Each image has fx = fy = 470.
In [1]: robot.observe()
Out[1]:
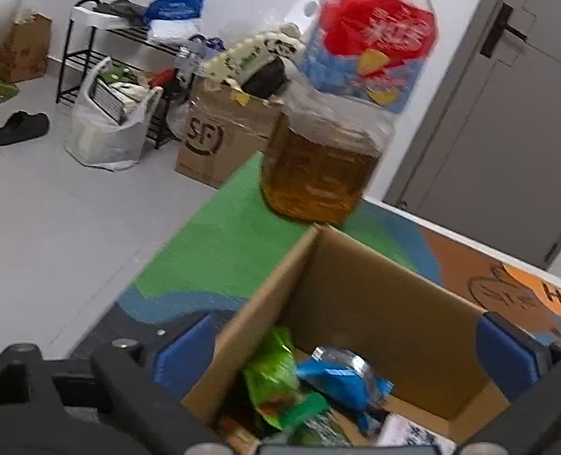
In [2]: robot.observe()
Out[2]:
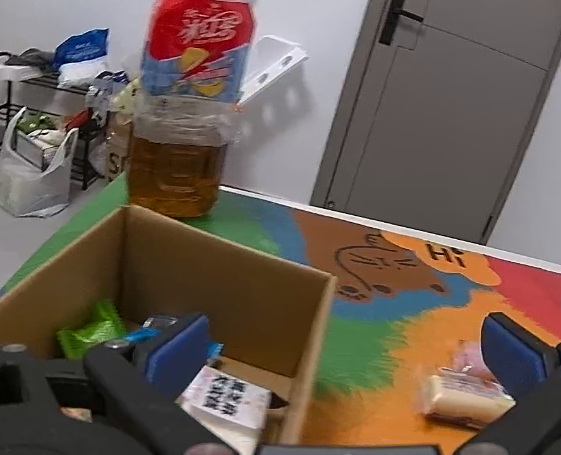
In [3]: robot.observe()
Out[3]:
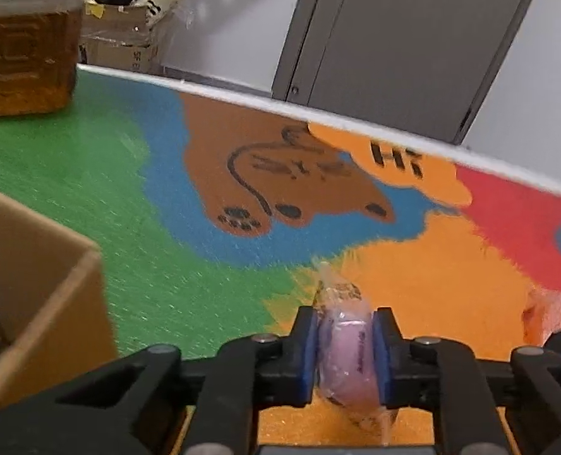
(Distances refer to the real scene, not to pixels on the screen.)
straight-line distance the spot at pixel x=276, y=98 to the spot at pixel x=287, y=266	1.7 m.
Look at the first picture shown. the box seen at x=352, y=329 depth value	0.3 m.
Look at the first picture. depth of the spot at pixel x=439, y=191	2.0 m.
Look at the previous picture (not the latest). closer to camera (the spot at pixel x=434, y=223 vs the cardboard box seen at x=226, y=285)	The cardboard box seen at x=226, y=285.
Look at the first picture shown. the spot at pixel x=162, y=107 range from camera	1.9 m.
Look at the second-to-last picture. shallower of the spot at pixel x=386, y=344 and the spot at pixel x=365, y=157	The spot at pixel x=386, y=344.
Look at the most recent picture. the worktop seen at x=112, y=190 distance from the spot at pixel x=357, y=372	0.2 m.
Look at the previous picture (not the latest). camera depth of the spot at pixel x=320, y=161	2.0 m.
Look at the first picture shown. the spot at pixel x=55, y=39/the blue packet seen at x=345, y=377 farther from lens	The spot at pixel x=55, y=39.
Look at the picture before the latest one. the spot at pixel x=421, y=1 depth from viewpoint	1.7 m.
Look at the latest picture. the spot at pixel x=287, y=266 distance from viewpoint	0.3 m.
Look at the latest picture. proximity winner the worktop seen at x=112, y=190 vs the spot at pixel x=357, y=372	The spot at pixel x=357, y=372.
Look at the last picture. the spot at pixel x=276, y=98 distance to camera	1.9 m.
